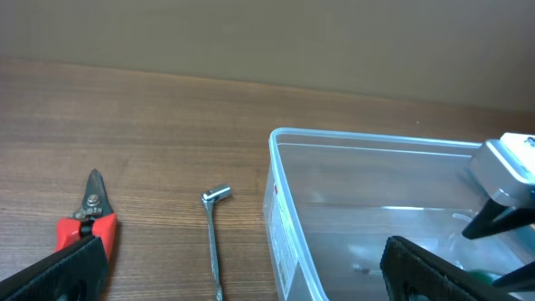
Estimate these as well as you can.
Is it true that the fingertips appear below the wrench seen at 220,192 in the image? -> yes
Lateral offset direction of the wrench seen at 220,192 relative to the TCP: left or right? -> left
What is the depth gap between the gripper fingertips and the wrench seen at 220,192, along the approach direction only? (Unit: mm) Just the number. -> 201
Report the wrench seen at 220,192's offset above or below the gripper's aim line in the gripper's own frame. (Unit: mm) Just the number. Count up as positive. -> -117
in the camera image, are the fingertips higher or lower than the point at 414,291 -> higher
